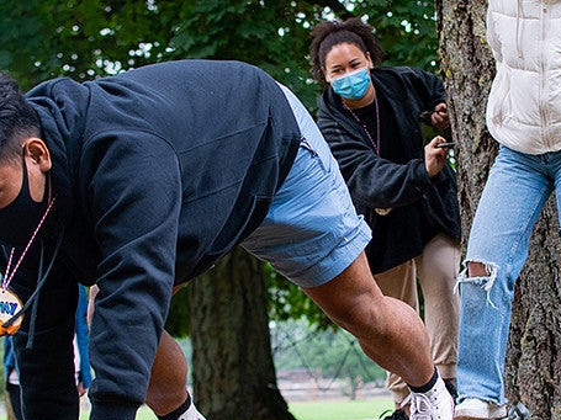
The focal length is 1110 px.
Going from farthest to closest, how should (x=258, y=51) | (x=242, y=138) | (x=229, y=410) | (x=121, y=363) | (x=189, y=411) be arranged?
1. (x=229, y=410)
2. (x=258, y=51)
3. (x=189, y=411)
4. (x=242, y=138)
5. (x=121, y=363)

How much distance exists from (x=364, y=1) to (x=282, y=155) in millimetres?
5401

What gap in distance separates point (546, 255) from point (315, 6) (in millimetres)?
5478

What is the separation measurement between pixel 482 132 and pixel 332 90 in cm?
69

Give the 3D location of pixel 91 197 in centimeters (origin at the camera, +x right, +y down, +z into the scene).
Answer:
(-42, -3, 247)

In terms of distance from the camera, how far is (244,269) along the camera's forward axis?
10355mm

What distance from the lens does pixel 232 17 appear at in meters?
7.84

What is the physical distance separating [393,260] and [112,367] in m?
2.30

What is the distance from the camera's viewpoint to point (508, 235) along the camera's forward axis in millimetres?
3652

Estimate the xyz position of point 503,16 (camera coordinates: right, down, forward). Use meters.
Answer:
(0.76, -0.66, 3.72)

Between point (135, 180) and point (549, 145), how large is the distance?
5.61 feet

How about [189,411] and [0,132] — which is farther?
[189,411]

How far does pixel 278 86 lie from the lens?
9.79 ft

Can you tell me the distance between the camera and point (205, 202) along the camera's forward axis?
2621mm

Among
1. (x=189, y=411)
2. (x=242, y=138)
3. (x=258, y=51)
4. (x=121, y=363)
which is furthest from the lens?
(x=258, y=51)

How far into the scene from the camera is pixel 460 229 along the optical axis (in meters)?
4.52

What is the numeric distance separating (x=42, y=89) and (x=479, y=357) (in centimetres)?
171

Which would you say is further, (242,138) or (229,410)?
(229,410)

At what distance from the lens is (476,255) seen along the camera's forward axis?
12.0ft

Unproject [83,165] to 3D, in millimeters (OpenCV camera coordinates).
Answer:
(-433, -98, 2457)

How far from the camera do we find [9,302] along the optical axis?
107 inches

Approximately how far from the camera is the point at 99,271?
2.42 meters

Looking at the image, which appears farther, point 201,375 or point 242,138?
point 201,375
